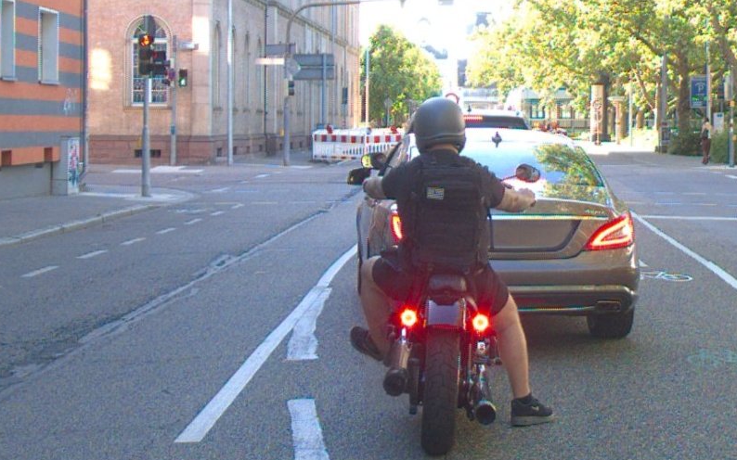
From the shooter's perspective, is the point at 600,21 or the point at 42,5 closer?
the point at 42,5

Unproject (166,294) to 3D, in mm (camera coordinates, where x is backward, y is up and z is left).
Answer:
(-14007, -550, 1828)

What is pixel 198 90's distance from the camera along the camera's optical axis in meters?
48.7

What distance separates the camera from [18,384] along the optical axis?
928 cm

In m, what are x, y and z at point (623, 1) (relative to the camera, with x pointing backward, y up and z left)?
(-68.42, 10.11, -11.81)

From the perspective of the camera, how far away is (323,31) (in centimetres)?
7766

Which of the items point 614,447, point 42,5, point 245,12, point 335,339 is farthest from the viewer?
point 245,12

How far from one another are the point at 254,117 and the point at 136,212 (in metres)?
31.5

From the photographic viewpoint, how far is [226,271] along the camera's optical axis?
629 inches

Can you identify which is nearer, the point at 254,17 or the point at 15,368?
the point at 15,368

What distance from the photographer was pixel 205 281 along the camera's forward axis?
15022 millimetres

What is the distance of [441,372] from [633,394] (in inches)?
80.5

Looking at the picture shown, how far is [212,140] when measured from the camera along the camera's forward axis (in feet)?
160

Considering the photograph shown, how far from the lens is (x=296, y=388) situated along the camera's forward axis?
29.0ft

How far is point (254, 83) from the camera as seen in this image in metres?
57.6

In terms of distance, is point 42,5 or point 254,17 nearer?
point 42,5

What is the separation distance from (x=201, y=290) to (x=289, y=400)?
5702 millimetres

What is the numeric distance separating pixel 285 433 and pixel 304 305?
520cm

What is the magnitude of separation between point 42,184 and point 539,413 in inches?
912

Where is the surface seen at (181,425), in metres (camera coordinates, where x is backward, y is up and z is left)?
(-7.89, -0.95, 0.95)

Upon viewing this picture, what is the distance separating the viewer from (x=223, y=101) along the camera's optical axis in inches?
2023

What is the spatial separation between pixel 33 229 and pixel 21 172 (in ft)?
23.7

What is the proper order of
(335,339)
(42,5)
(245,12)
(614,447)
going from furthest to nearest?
(245,12) → (42,5) → (335,339) → (614,447)
